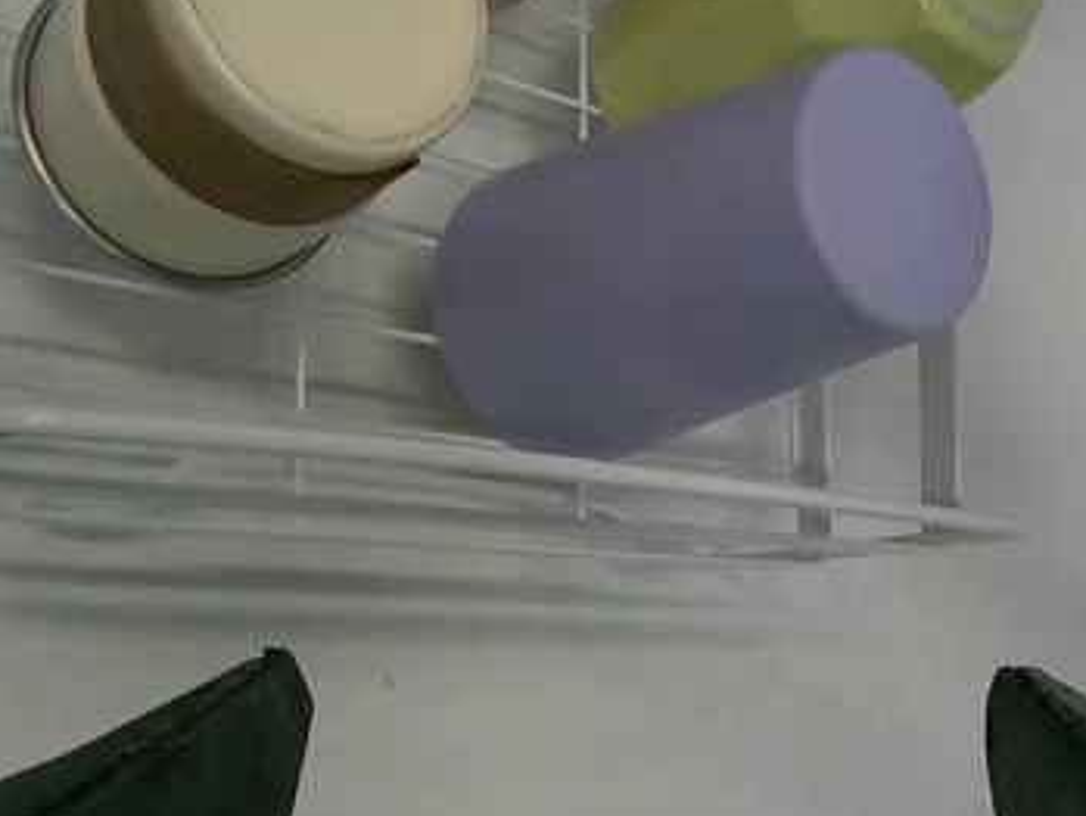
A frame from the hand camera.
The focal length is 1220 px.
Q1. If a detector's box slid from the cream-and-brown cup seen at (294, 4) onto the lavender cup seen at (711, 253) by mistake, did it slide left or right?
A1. Right

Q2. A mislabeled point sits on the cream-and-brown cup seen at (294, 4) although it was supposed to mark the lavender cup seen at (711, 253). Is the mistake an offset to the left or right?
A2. Left

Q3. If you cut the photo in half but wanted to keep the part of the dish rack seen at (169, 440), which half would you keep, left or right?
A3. Left

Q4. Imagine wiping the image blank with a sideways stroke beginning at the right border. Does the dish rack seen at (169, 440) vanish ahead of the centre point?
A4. No

